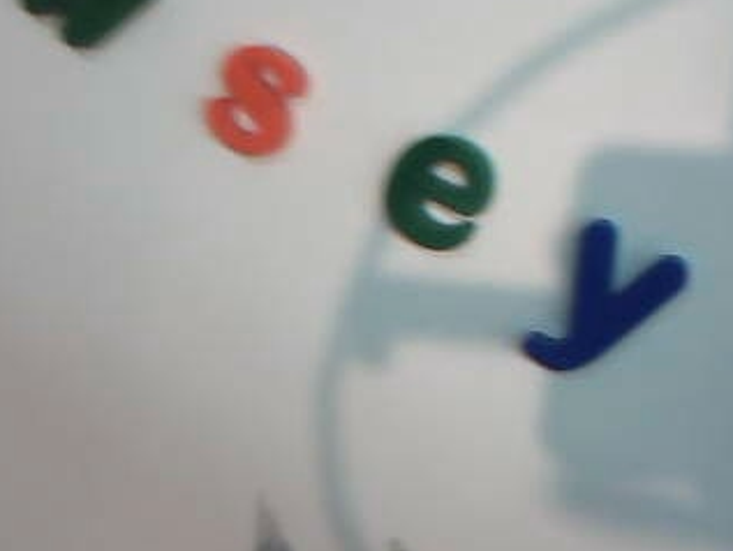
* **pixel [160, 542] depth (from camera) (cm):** 26.1
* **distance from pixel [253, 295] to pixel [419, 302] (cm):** 3.9
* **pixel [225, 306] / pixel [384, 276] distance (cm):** 3.9
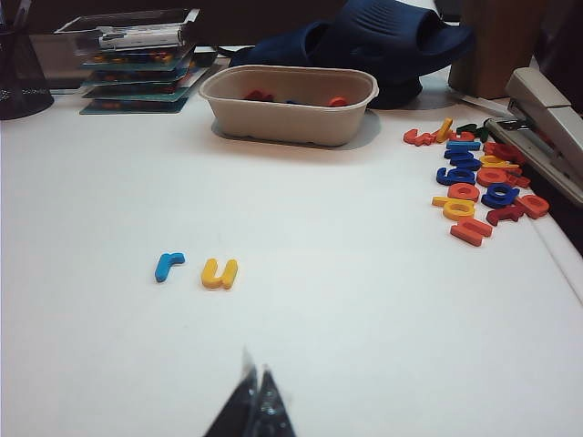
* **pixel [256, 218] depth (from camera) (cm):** 34.3
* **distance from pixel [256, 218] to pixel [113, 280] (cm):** 11.7
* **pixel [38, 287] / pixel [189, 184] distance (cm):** 15.0
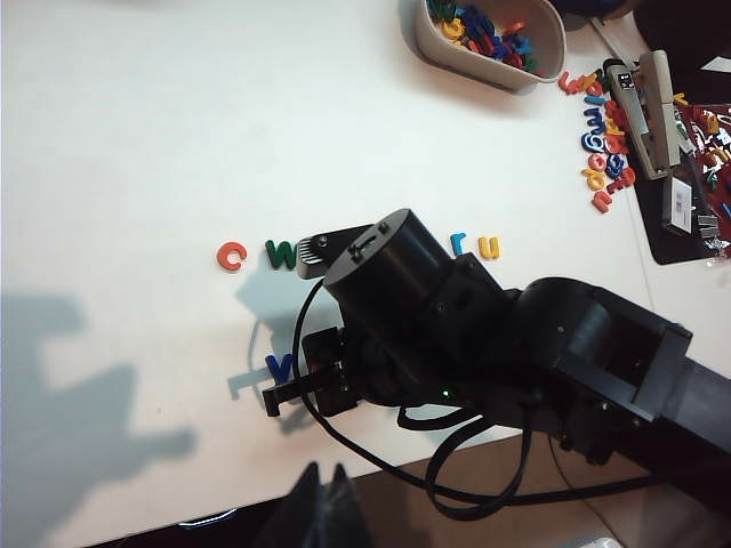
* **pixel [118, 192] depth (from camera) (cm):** 41.5
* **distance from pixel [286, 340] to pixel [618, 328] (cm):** 29.4
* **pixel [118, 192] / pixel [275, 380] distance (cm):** 19.7
